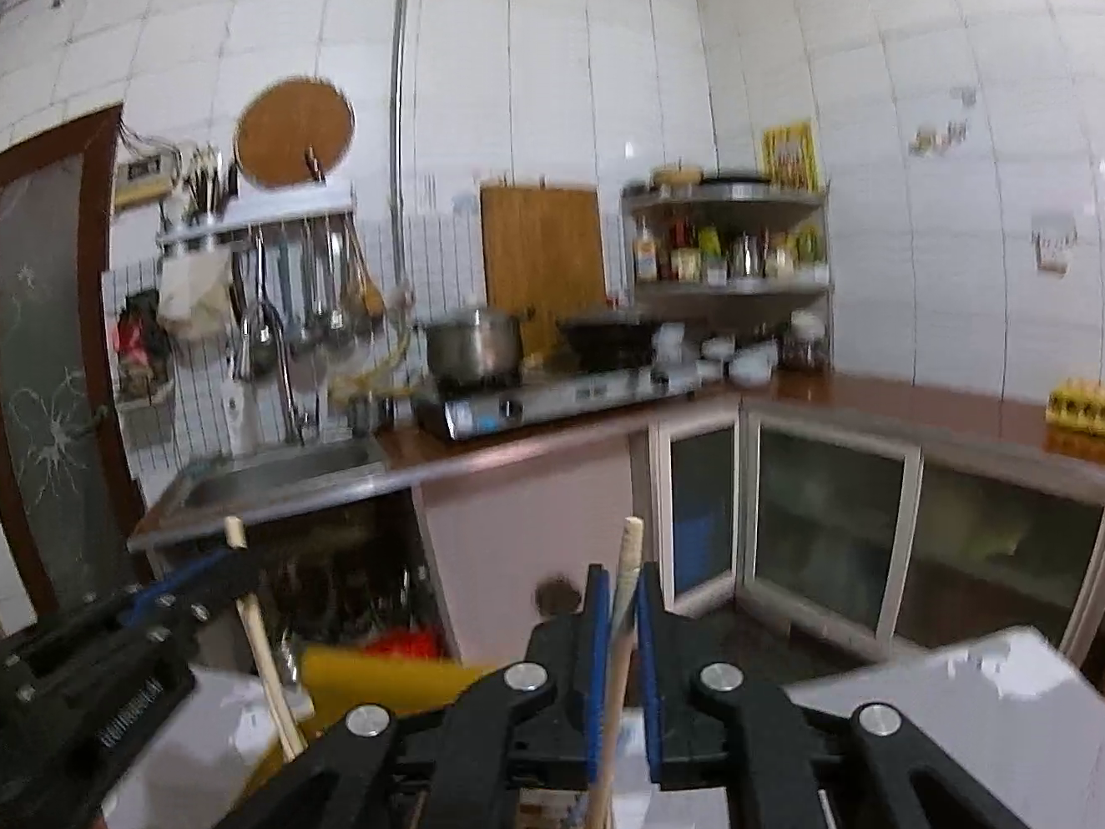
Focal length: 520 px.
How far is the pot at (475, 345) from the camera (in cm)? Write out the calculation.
True span ≈ 18.0 cm
Opposite edges: (468, 307), (478, 382)
Apparent span = √((478 - 468)² + (382 - 307)²) = 76 px
Distance from the camera = focal length · true span / apparent span = 520 · 18.0 / 76 = 123.2 cm
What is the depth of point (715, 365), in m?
1.73
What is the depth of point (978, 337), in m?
1.27
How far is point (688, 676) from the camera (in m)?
0.08
